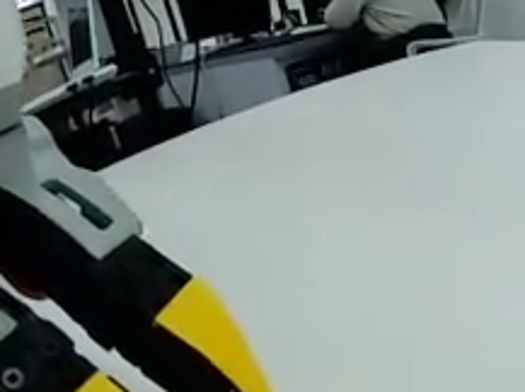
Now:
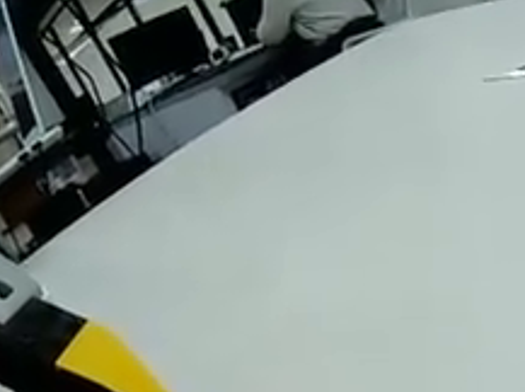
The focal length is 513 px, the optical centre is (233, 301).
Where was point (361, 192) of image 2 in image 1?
[428, 213]
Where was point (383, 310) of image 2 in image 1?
[445, 354]
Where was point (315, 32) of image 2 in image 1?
[383, 27]
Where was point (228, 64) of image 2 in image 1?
[289, 37]
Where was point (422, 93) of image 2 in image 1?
[496, 122]
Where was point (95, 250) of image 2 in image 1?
[130, 201]
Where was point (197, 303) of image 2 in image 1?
[239, 291]
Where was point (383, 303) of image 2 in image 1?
[445, 346]
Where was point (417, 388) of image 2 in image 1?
out of view
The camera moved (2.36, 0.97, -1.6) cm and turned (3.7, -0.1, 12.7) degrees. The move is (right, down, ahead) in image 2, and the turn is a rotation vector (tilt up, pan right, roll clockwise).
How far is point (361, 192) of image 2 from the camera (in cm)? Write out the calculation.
In image 1: (428, 213)
Lens distortion: too large to triangulate
Depth by eye ~ 29.4 cm
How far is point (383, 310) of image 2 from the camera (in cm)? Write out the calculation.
In image 1: (445, 354)
Lens distortion: too large to triangulate
Depth by eye ~ 18.9 cm
